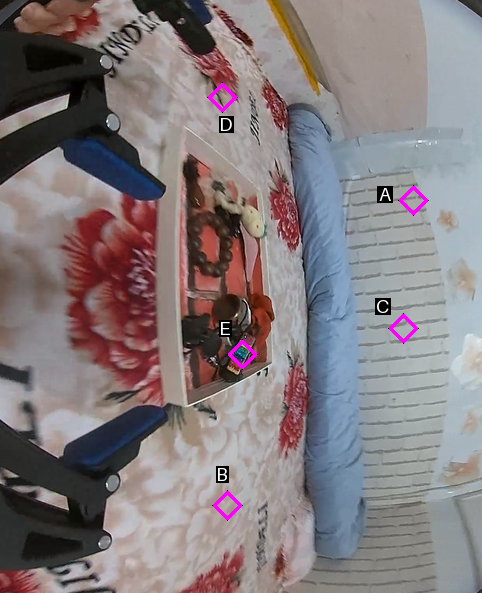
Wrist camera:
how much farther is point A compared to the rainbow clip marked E Point A is farther by 27.5 inches.
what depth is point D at Depth: 16.8 inches.
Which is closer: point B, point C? Point B is nearer.
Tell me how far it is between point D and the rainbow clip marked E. About 21.1 inches apart.
